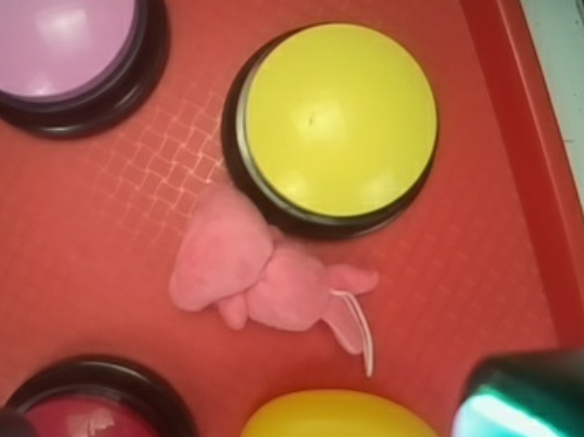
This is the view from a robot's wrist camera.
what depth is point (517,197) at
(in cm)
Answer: 23.7 centimetres.
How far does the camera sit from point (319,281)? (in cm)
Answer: 20.0 centimetres.
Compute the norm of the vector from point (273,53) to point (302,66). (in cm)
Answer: 1.2 centimetres.
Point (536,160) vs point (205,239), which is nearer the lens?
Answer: Point (205,239).
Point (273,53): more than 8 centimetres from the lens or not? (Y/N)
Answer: Y.
